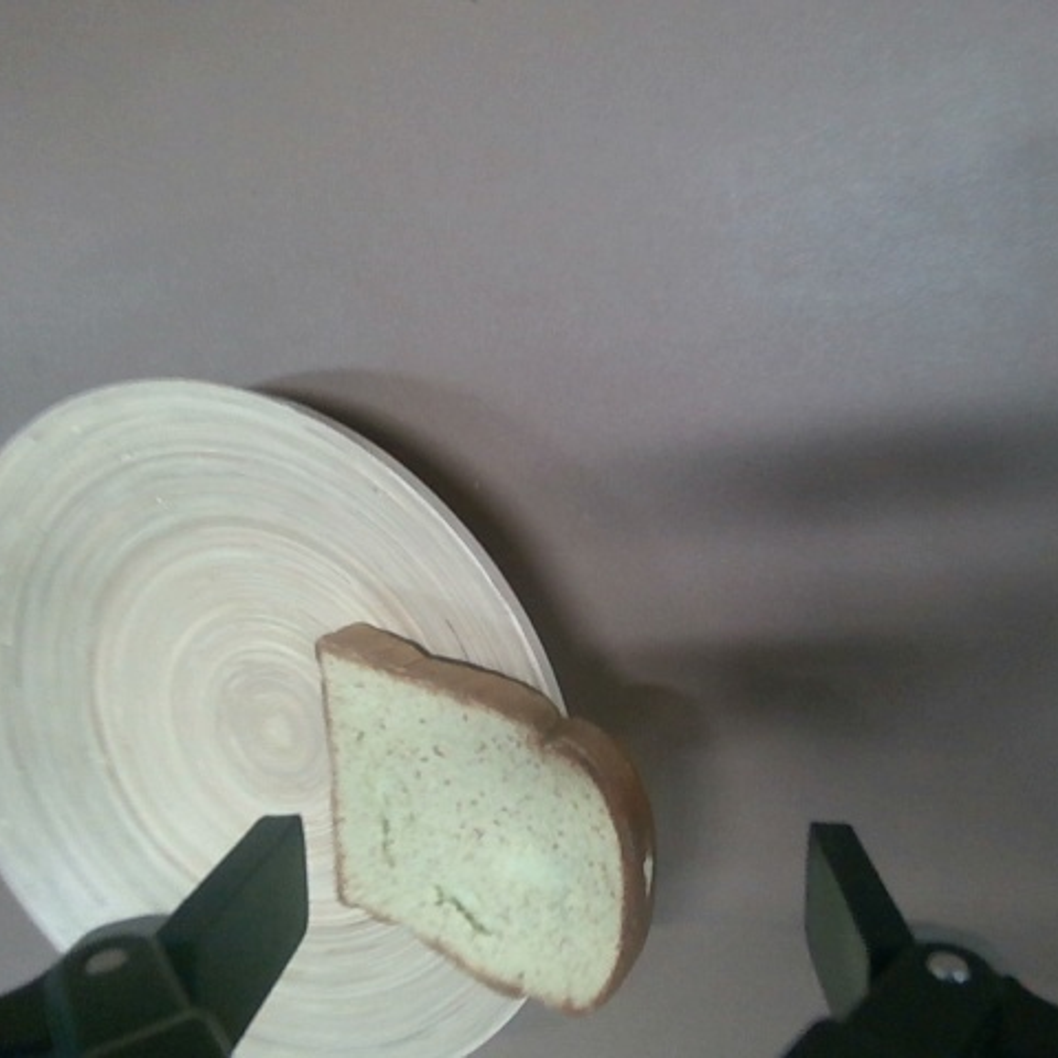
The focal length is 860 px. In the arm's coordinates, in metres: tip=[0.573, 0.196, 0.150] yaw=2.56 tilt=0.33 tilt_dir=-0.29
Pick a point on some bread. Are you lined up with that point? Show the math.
Bread: at (494, 821)
Spot straight below the gripper: (720, 614)
Error right in the image ≈ -0.067 m
Error up in the image ≈ -0.064 m
Image right, in the arm's axes = (cos(yaw), sin(yaw)) = (cos(2.56), sin(2.56)) = (-0.836, 0.549)
Image up, in the arm's axes = (-sin(yaw), cos(yaw)) = (-0.549, -0.836)
Move = error right * image right + error up * image up = -0.067 * (-0.836, 0.549) + (-0.064) * (-0.549, -0.836) = (0.091, 0.017) m
New position = tip + move = (0.573, 0.196) + (0.091, 0.017) = (0.664, 0.213) m
Distance to move = sqrt(0.091^2 + 0.017^2) = 0.093 m
Lined up (within 0.02 m)? 0.093 >= 0.02, so no
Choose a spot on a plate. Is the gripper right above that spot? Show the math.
Plate: at (157, 549)
Spot straight below the gripper: (720, 614)
Error right in the image ≈ -0.234 m
Error up in the image ≈ 0.014 m
Image right, in the arm's axes = (cos(yaw), sin(yaw)) = (cos(2.56), sin(2.56)) = (-0.836, 0.549)
Image up, in the arm's axes = (-sin(yaw), cos(yaw)) = (-0.549, -0.836)
Move = error right * image right + error up * image up = -0.234 * (-0.836, 0.549) + 0.014 * (-0.549, -0.836) = (0.188, -0.140) m
New position = tip + move = (0.573, 0.196) + (0.188, -0.140) = (0.761, 0.056) m
Distance to move = sqrt(0.188^2 + (-0.140)^2) = 0.234 m
Lined up (within 0.02 m)? 0.234 >= 0.02, so no
